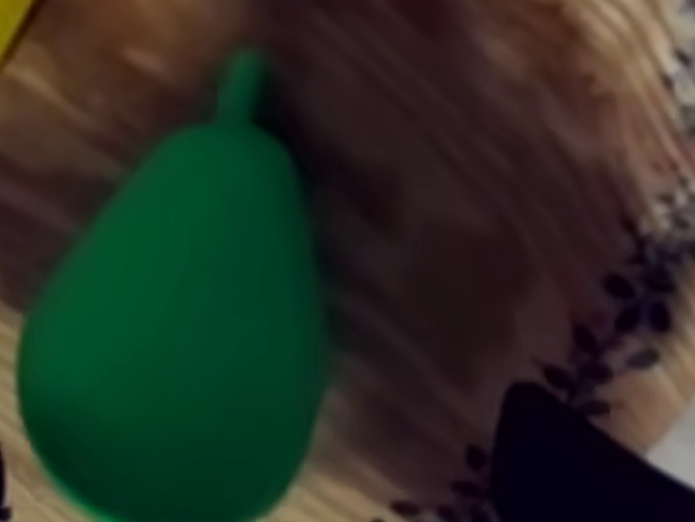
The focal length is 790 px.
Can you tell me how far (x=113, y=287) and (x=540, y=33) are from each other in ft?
0.290

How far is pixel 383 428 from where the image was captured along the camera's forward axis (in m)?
0.177

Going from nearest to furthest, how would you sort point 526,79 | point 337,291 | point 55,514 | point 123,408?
point 123,408, point 526,79, point 337,291, point 55,514

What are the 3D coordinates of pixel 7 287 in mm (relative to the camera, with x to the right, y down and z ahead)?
(-83, 7, 180)

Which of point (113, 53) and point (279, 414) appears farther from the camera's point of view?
point (113, 53)

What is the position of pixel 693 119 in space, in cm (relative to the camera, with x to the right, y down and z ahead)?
(6.6, -2.6, 13.6)

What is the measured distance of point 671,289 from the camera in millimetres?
150

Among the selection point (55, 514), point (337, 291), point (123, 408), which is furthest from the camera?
point (55, 514)

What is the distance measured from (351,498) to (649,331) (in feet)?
0.265

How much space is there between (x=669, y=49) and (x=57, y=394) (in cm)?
12.5

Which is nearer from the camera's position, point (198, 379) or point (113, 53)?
point (198, 379)

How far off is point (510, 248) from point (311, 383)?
0.050 metres

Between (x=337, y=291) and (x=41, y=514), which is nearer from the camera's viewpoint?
(x=337, y=291)

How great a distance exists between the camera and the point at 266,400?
12.7cm

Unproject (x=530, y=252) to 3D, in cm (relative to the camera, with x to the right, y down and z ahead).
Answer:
(3.7, -0.2, 15.5)

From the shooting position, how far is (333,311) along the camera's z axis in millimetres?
170

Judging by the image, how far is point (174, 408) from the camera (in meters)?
0.122

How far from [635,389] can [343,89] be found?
0.289 ft

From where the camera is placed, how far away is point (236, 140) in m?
0.132

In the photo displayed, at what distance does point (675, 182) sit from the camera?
141 mm

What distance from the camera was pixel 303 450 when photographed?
13.7cm

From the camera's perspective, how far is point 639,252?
0.488 ft
